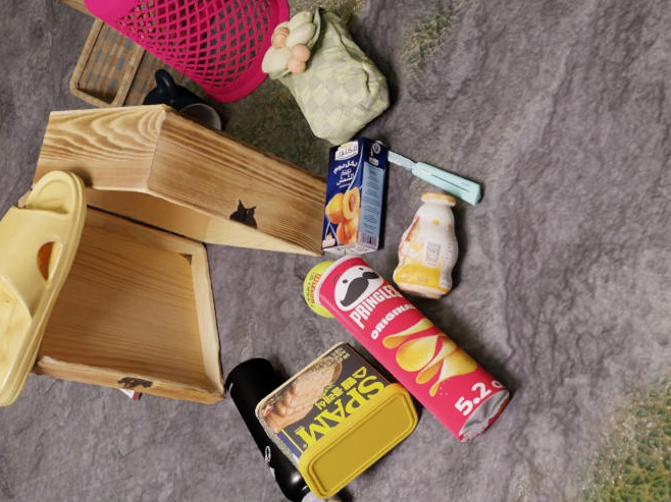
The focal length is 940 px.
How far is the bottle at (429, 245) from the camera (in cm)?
98.7
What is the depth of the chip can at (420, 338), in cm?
94.8
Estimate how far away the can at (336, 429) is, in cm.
98.1
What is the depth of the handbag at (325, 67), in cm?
112.2
